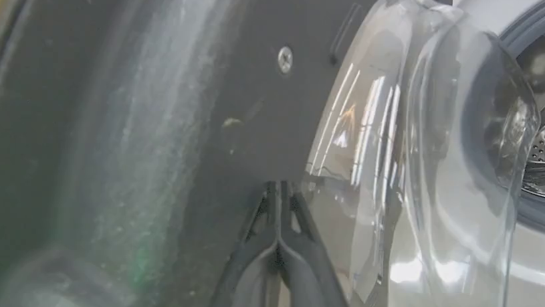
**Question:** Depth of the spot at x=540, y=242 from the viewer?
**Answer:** Approximately 456 millimetres

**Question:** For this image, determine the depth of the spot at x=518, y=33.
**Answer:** Approximately 382 millimetres

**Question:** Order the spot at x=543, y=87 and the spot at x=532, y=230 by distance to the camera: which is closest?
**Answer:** The spot at x=532, y=230

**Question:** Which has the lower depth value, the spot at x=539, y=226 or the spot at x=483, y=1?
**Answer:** The spot at x=483, y=1

